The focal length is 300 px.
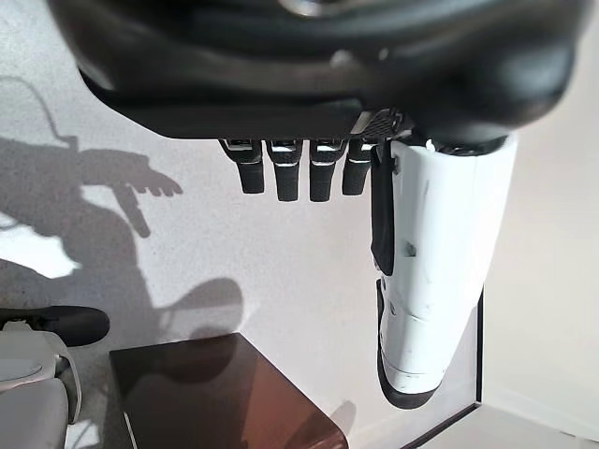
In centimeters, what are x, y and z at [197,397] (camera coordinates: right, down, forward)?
(-16.8, 27.6, 46.1)

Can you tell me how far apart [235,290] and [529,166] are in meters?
1.41

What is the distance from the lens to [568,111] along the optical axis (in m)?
1.22

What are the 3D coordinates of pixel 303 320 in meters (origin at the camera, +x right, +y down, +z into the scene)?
(-0.008, 0.287, 0.845)

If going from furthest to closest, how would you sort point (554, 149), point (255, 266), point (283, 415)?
point (554, 149), point (255, 266), point (283, 415)

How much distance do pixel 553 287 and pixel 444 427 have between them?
2.679ft

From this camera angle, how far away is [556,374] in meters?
1.38

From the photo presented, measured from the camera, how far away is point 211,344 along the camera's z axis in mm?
632

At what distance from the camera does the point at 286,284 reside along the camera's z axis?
0.81m

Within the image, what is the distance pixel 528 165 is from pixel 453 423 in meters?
1.26

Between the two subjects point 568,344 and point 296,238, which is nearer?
point 296,238

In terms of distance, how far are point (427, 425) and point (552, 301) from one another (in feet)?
2.64

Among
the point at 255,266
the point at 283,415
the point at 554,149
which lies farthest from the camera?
the point at 554,149

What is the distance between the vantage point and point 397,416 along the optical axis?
1145 millimetres

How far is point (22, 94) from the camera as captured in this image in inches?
18.38

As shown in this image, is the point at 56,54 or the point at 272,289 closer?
the point at 56,54

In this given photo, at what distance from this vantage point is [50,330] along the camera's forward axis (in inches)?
17.81

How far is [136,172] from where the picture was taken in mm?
570

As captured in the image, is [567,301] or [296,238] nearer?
[296,238]

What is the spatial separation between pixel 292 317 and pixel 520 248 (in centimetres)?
124.0

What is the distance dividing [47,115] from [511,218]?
67.50 inches

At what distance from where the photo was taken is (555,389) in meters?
1.40

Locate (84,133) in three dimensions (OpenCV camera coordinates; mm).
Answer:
(-388, -151, 520)
